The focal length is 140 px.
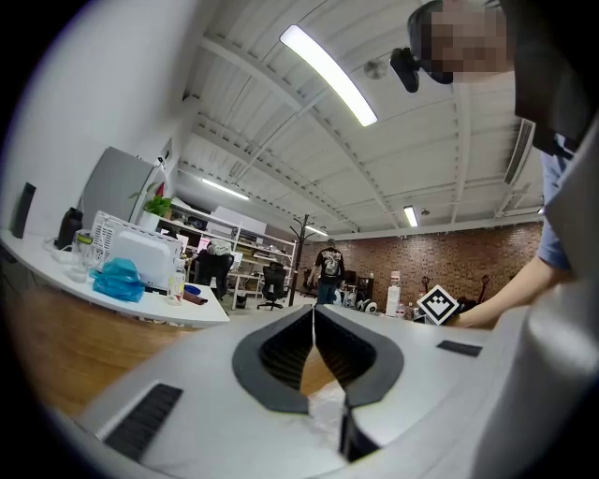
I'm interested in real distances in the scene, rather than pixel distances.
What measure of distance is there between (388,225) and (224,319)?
4.87 metres

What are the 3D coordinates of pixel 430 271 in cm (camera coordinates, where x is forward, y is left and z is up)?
(304.2, -325.3, -100.4)

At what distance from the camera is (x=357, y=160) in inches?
82.36

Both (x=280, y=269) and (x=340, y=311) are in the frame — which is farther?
(x=280, y=269)

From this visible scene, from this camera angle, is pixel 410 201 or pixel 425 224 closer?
pixel 410 201

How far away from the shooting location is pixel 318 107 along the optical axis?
4.425 ft

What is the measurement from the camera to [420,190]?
7.774 ft

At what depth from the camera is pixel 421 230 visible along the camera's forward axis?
3.46 metres

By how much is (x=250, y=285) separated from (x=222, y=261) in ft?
6.22

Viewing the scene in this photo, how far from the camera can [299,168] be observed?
8.358 ft

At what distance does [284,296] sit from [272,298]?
1.059 feet

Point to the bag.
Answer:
(324, 410)

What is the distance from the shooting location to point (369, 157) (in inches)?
78.24

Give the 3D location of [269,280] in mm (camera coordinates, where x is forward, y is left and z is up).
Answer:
(2576, 786, -877)

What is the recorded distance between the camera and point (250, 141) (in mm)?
1974

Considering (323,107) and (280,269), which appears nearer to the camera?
(323,107)

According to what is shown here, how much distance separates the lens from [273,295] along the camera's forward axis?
2.54 m

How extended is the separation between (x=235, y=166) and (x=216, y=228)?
2209mm
